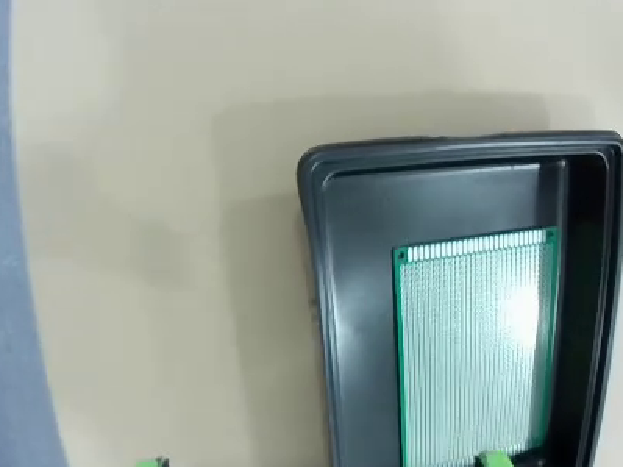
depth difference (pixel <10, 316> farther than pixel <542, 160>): 31.0 in.
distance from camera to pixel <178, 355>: 8.6 in.
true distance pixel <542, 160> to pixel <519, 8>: 2.6 in.
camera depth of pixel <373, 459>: 9.8 in.
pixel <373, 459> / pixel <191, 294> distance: 4.6 in.
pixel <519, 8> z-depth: 8.5 in.
